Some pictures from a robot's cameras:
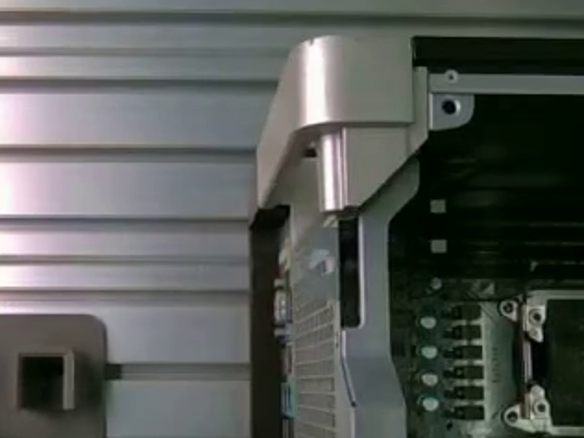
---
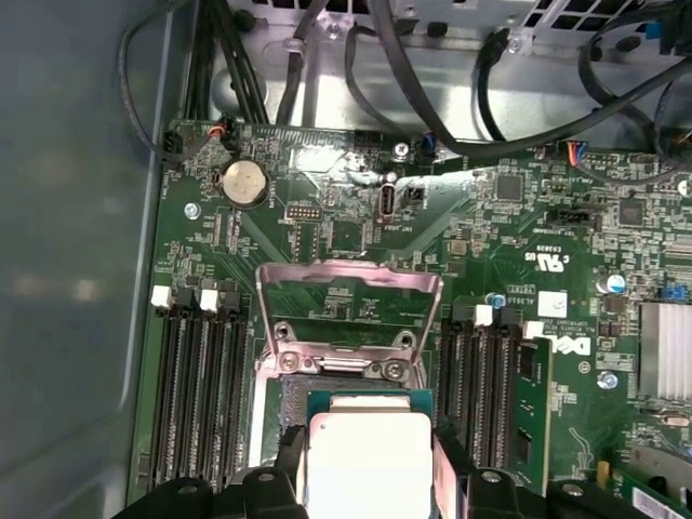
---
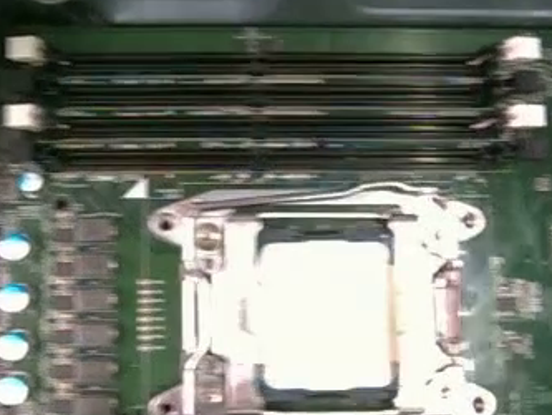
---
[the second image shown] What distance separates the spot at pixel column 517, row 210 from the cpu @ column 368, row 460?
Approximately 13.0 cm.

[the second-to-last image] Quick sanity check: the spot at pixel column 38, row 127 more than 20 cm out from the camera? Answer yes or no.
no

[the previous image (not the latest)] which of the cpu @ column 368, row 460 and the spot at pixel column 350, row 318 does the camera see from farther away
I'd go with the spot at pixel column 350, row 318.

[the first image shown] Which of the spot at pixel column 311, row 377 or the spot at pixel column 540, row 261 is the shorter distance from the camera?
The spot at pixel column 311, row 377 sits closer.

